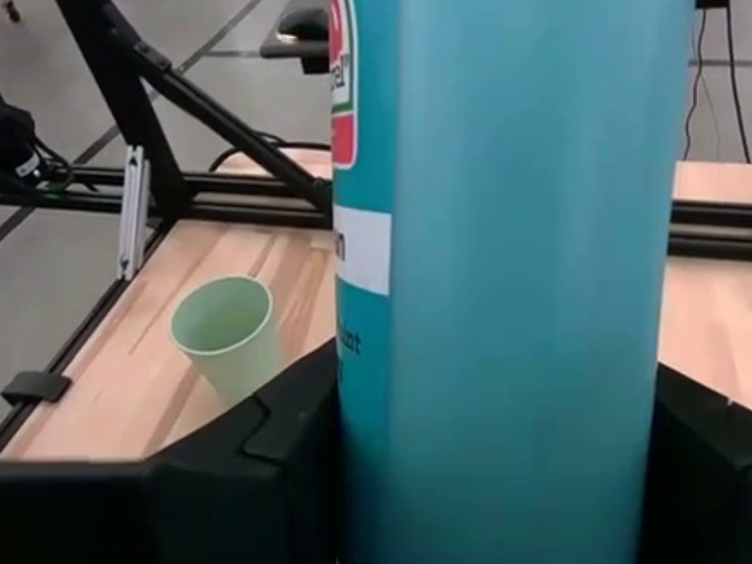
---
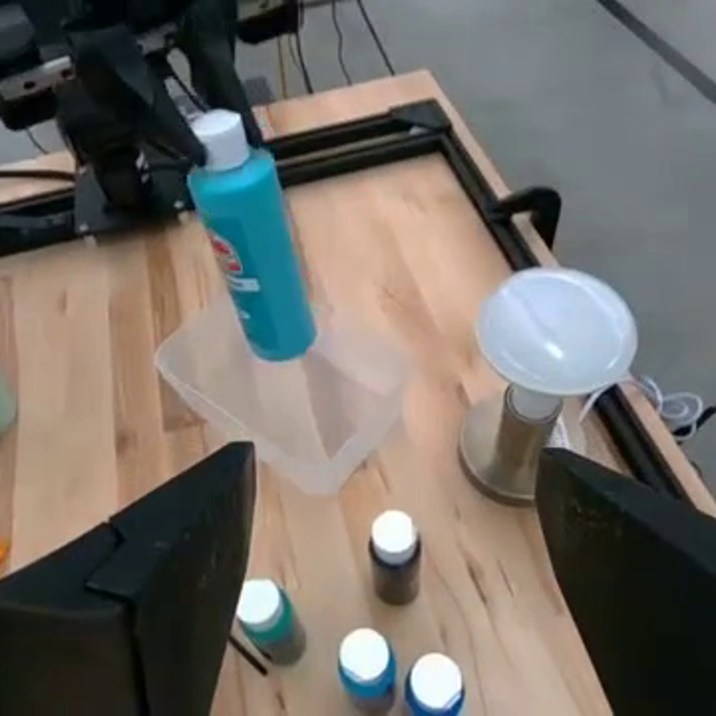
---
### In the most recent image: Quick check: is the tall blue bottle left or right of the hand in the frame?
Left

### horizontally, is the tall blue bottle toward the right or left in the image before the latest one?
Right

